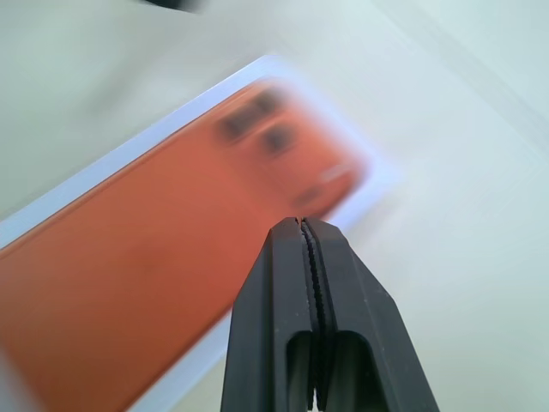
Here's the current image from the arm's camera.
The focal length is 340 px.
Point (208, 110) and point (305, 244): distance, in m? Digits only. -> 0.123
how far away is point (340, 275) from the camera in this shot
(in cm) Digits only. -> 6.8
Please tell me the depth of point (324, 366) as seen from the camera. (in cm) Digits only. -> 6.3
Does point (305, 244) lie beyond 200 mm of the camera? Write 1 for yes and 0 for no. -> 0
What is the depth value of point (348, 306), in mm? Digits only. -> 62
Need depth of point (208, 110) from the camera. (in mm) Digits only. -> 179
